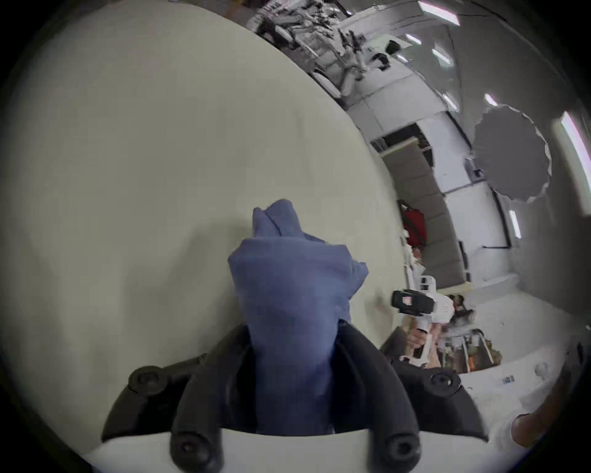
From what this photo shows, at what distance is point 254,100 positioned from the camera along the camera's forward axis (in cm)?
23.3

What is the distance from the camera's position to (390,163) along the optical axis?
4.048ft

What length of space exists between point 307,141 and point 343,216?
0.164m

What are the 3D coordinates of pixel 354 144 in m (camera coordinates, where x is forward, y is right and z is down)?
(0.639, 0.245, -0.383)

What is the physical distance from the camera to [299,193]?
24.1 cm

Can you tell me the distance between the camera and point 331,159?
37.4 centimetres

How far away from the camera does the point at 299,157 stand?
271 millimetres

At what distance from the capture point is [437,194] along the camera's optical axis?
949 mm

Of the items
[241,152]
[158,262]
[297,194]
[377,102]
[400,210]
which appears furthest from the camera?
[377,102]

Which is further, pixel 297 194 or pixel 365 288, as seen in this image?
pixel 365 288

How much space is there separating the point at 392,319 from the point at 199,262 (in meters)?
0.511

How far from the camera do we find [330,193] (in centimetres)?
31.1

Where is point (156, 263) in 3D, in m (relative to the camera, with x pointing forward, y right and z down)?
(0.097, -0.098, 0.019)

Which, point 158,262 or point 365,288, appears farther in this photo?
point 365,288

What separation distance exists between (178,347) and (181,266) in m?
0.060

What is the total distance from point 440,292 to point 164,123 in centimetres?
141.2

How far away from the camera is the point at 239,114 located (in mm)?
197

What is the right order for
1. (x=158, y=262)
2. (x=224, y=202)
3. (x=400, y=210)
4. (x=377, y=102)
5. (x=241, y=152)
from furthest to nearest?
(x=377, y=102)
(x=400, y=210)
(x=241, y=152)
(x=224, y=202)
(x=158, y=262)

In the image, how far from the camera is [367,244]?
0.382 meters

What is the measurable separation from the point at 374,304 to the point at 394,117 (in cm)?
314.7

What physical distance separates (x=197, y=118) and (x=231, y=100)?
8.5 cm

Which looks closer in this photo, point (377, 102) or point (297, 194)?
point (297, 194)

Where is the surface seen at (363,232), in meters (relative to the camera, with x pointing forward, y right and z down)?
(0.383, 0.157, -0.009)
